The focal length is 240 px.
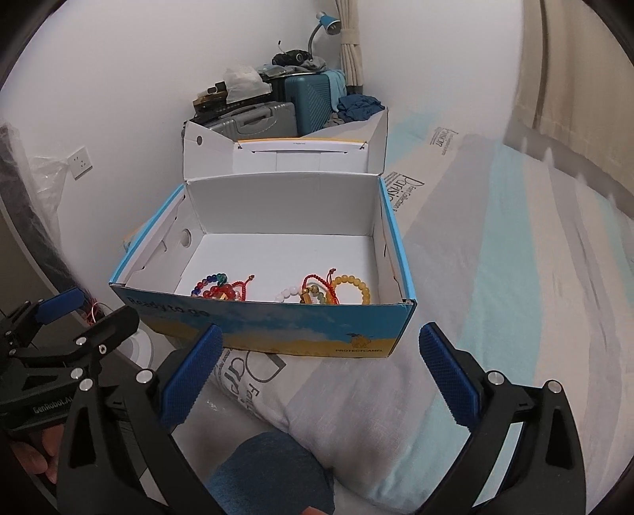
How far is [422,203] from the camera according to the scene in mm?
519

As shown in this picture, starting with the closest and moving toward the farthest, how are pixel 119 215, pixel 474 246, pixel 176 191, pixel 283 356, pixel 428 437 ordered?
pixel 428 437 < pixel 283 356 < pixel 176 191 < pixel 474 246 < pixel 119 215

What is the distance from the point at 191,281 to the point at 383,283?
303mm

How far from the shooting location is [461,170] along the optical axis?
674 mm

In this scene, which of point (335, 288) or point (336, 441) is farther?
point (335, 288)

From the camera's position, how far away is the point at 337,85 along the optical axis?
1.007 m

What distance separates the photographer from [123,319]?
0.347ft

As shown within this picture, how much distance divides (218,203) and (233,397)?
0.318 meters

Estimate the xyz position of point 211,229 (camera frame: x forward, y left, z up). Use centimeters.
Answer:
(43.8, 21.8, 5.5)

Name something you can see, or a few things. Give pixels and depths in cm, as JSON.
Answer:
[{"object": "open blue-and-white shoe box", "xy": [277, 329], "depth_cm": 23.0}, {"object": "striped quilt", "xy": [515, 277], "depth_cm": 34.7}]

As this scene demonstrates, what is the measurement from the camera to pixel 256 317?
0.707 feet

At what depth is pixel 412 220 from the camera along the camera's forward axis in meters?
0.465

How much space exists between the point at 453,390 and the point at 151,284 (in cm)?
37.2

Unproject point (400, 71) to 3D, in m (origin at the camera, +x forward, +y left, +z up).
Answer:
(0.957, -0.406, 0.980)

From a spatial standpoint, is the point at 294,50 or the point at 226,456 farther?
the point at 294,50

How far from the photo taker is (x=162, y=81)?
0.598 meters

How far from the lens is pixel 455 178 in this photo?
63.3 cm

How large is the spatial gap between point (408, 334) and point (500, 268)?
9.54 inches
